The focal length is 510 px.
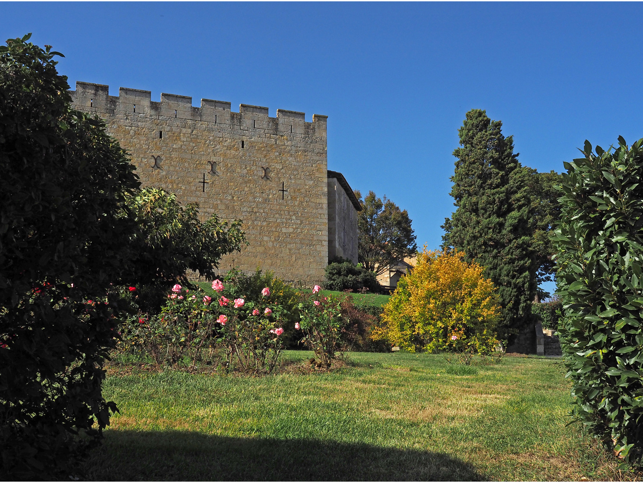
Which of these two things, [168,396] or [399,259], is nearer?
[168,396]

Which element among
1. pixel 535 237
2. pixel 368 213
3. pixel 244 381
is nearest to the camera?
pixel 244 381

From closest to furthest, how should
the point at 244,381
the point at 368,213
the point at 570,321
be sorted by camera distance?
1. the point at 570,321
2. the point at 244,381
3. the point at 368,213

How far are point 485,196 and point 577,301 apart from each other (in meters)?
18.5

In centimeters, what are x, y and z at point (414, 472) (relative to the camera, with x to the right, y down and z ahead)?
(67, 166, 370)

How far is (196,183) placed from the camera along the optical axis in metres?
22.0

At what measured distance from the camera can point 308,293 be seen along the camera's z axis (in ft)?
59.8

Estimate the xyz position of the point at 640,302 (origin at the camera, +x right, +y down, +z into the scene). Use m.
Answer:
(1.94, 0.37, 3.09)

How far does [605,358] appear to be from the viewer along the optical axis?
139 inches

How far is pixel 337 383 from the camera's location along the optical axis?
7.15 metres

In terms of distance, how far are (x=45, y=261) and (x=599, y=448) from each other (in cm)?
422

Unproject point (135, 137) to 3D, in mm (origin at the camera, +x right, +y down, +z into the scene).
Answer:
(-7700, -4293, 21524)

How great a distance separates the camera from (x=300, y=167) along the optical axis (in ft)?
75.7

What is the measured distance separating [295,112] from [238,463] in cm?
2098

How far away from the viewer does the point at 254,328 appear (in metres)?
7.83

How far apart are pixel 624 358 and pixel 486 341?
10472mm

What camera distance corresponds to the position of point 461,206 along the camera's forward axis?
2199cm

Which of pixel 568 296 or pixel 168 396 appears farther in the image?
pixel 168 396

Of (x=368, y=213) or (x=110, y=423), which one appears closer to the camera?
(x=110, y=423)

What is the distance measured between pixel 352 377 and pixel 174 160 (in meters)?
16.5

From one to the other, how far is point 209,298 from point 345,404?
11.3 ft

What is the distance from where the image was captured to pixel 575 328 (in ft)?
12.1

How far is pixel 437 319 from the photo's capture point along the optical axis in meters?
14.1
